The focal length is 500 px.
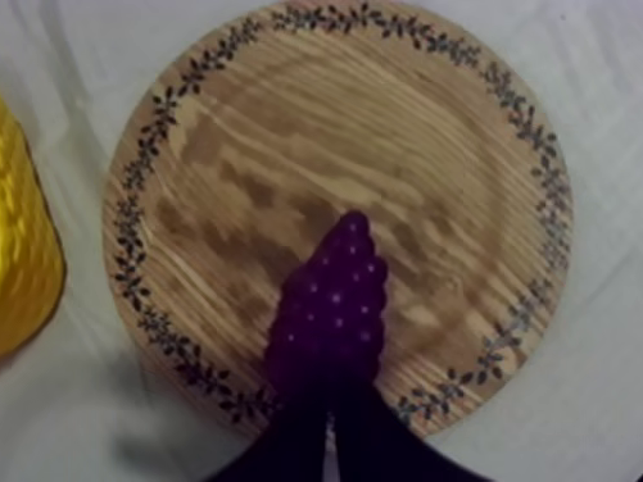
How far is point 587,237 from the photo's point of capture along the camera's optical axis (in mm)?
311

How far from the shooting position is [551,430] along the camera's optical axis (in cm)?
29.4

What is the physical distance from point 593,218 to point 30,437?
0.481m

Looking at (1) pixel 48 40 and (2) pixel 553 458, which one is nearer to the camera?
(2) pixel 553 458

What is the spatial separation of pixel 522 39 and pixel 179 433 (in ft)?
1.283

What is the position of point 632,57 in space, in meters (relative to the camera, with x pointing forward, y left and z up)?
(0.321, -0.249, 0.148)

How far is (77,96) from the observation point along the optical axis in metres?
0.365

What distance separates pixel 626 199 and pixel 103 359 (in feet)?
1.338

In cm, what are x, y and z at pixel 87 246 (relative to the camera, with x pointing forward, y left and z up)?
(35.1, 17.9, -0.4)

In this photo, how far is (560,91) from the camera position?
0.327 m

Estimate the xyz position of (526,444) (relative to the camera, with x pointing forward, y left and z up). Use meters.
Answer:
(0.295, -0.139, -0.137)

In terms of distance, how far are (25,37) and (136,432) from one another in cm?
36.9

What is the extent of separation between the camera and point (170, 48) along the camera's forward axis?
1.187ft

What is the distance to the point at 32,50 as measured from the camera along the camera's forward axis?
0.378 m

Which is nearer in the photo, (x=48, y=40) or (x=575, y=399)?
(x=575, y=399)

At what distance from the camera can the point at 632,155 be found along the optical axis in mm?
313

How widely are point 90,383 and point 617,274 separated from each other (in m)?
0.401

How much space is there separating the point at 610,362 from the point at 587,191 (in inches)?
4.79

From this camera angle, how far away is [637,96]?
31.7cm

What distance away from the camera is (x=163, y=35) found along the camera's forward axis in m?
0.365

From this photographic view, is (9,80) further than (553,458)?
Yes
